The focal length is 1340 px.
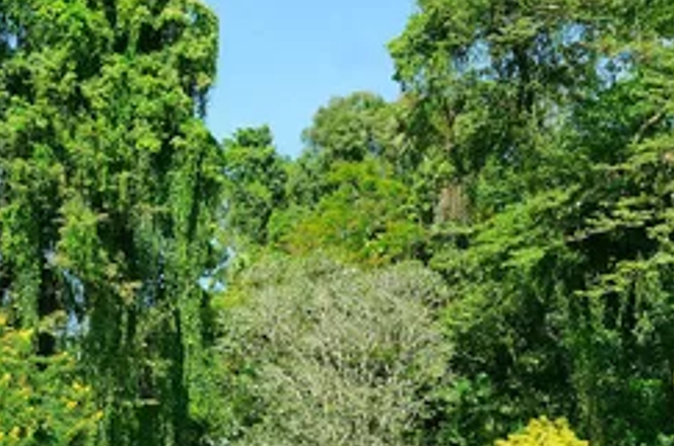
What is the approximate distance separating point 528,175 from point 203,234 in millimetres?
11062

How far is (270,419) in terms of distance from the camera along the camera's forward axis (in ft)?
146

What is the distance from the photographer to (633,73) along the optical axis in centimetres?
4321

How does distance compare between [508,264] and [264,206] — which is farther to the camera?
[264,206]

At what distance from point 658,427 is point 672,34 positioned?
12793mm

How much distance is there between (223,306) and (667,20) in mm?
18806

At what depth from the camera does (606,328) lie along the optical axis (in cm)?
4621

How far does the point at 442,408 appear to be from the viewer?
47123mm

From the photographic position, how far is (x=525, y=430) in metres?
45.1

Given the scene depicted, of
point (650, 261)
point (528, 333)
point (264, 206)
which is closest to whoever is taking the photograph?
point (650, 261)

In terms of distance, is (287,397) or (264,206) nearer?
(287,397)

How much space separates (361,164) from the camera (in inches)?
2509

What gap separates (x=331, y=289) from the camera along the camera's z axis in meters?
45.3

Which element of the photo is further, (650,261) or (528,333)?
(528,333)

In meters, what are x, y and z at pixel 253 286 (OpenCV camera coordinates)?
(-3.09, 2.37, 49.47)

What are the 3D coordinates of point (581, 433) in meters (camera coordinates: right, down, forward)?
(8.20, 7.11, 45.34)

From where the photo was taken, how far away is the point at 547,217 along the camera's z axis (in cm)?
4396

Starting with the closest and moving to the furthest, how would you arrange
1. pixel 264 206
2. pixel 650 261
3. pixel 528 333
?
pixel 650 261 → pixel 528 333 → pixel 264 206

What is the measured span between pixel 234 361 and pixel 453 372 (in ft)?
25.8

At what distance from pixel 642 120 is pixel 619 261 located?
453 centimetres

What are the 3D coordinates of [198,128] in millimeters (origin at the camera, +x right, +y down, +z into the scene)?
(-4628, -3133, 44622)

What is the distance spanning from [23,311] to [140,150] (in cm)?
641

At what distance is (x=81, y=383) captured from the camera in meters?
40.7
